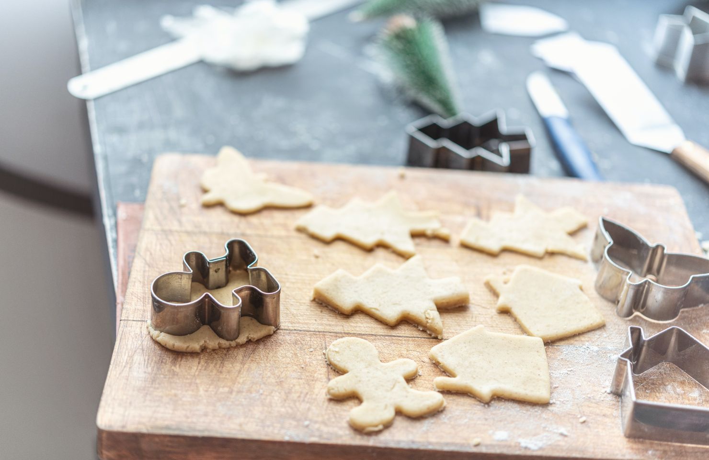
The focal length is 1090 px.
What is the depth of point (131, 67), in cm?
71.6
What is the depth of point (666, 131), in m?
0.684
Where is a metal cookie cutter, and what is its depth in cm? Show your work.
Position in the image: (207, 306)
Edges: (153, 304), (278, 283)
Size in pixels = √((278 − 153)² + (304 − 283)²) = 127 px
Real size ≈ 5.6 cm
Distance = focal length × real size ÷ size in pixels = 1090 × 5.6 ÷ 127 = 48.1 cm
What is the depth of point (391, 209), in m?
0.563
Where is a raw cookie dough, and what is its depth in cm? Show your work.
Position in the image: (394, 294)
Edges: (314, 290), (469, 300)
Size in pixels = √((469 − 314)² + (300 − 290)²) = 155 px
Real size ≈ 7.2 cm
Distance = focal length × real size ÷ size in pixels = 1090 × 7.2 ÷ 155 = 50.6 cm
